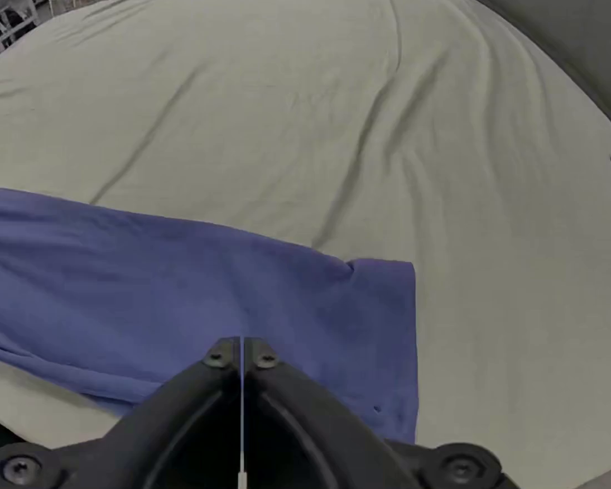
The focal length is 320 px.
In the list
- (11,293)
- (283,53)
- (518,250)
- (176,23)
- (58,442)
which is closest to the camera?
(58,442)

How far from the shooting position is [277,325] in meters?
0.216

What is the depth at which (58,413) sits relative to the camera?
0.599 feet

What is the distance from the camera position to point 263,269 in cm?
25.0

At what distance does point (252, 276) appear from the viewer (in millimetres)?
246

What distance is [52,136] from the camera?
37.0 centimetres

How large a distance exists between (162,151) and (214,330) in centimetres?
24.8

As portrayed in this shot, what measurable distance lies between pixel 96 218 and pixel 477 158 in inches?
17.45

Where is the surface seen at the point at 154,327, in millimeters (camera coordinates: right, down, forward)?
(-115, 68, 224)

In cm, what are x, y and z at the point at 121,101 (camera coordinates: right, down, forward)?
(-29.3, -22.9, 41.6)

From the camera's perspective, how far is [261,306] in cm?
23.0

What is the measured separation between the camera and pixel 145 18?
2.251 feet

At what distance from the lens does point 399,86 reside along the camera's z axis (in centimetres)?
43.8

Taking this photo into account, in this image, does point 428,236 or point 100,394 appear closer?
point 100,394

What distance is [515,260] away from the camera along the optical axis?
0.279m

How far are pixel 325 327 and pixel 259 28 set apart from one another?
639 millimetres

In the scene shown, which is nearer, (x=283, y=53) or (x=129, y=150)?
(x=129, y=150)

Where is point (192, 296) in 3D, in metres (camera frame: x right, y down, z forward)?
(-0.087, 0.043, 0.236)

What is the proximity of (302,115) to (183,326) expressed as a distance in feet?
0.975

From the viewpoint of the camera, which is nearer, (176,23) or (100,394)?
(100,394)

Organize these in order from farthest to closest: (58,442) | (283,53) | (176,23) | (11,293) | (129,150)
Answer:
(176,23), (283,53), (129,150), (11,293), (58,442)

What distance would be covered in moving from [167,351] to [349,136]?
0.990 ft

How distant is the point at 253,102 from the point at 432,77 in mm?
305
